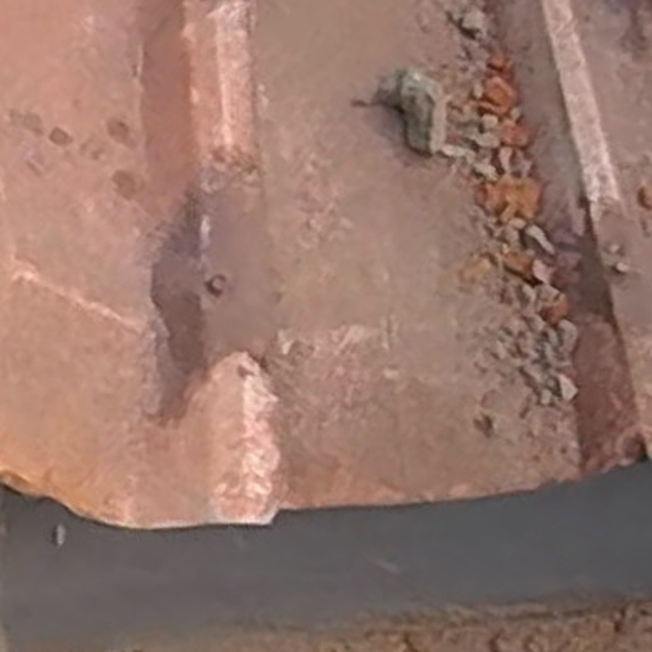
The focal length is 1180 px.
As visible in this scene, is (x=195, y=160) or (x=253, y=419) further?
(x=195, y=160)

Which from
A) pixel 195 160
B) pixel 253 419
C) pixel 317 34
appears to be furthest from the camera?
pixel 317 34

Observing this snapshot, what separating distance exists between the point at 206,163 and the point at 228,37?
11.5 centimetres

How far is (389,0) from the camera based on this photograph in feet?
2.917

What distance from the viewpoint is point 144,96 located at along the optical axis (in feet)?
2.655

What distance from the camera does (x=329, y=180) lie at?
81.2 centimetres

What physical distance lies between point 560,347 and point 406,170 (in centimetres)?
16.7

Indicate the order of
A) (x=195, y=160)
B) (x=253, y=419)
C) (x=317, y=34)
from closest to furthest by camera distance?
1. (x=253, y=419)
2. (x=195, y=160)
3. (x=317, y=34)

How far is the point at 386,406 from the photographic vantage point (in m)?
0.740

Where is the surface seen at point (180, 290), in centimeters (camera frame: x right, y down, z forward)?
(-9.1, -2.2, 73.4)

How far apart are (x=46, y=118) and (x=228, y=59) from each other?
0.475 ft

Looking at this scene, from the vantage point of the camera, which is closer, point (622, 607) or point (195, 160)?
point (195, 160)

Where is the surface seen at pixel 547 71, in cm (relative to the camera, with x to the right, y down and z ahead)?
(15.9, -18.3, 84.1)

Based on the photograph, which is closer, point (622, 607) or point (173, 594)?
point (173, 594)

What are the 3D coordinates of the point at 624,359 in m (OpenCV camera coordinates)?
(0.183, 0.020, 0.727)

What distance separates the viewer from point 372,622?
911 millimetres

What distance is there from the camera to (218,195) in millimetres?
763

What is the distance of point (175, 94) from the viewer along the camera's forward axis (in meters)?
0.804

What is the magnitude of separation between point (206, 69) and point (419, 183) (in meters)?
0.169

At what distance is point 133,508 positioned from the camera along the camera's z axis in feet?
2.172

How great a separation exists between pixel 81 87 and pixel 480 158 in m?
0.280

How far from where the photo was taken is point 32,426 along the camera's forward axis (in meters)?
0.627

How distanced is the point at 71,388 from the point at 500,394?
0.874 ft
